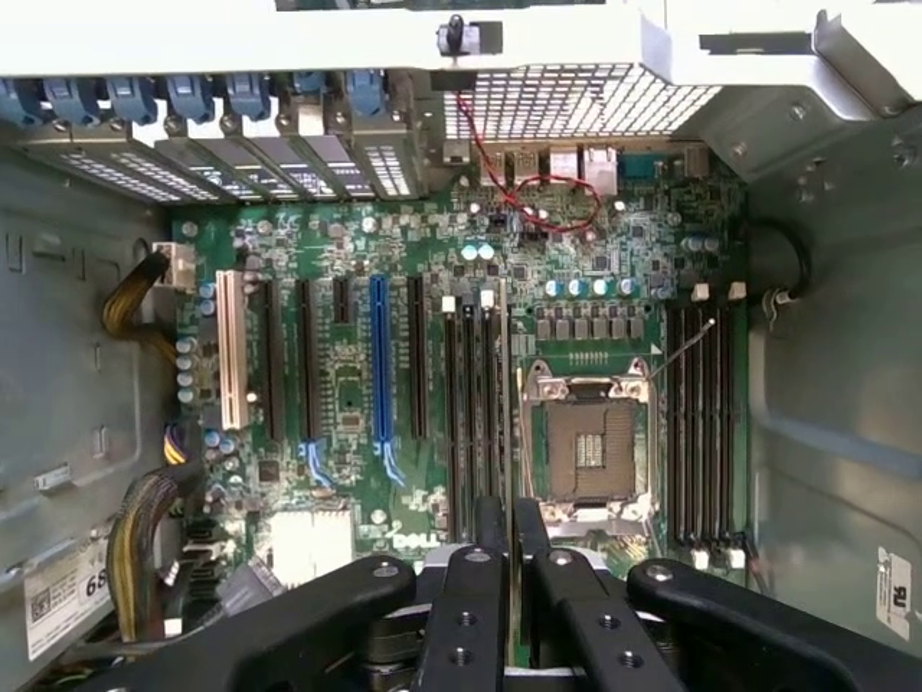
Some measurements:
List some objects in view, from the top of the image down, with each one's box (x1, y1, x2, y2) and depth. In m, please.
1. blue plastic latch: [346, 69, 385, 117]; 0.191 m
2. blue plastic latch: [292, 72, 326, 95]; 0.194 m
3. blue plastic latch: [226, 74, 271, 121]; 0.191 m
4. blue plastic latch: [167, 75, 215, 124]; 0.190 m
5. blue plastic latch: [107, 76, 158, 125]; 0.191 m
6. blue plastic latch: [43, 78, 101, 125]; 0.190 m
7. red wire: [457, 94, 602, 234]; 0.281 m
8. green motherboard: [173, 154, 746, 585]; 0.318 m
9. black yellow cable bundle: [102, 252, 176, 362]; 0.246 m
10. white expansion slot: [216, 271, 249, 430]; 0.299 m
11. black RAM slot: [408, 275, 428, 440]; 0.312 m
12. blue expansion slot: [370, 275, 403, 486]; 0.307 m
13. black RAM slot: [333, 277, 353, 324]; 0.305 m
14. black RAM slot: [295, 280, 321, 441]; 0.310 m
15. black RAM slot: [259, 281, 285, 443]; 0.308 m
16. black RAM slot: [666, 309, 686, 544]; 0.320 m
17. black RAM slot: [717, 310, 735, 536]; 0.316 m
18. black RAM slot: [444, 313, 464, 544]; 0.318 m
19. black yellow cable bundle: [107, 461, 202, 642]; 0.237 m

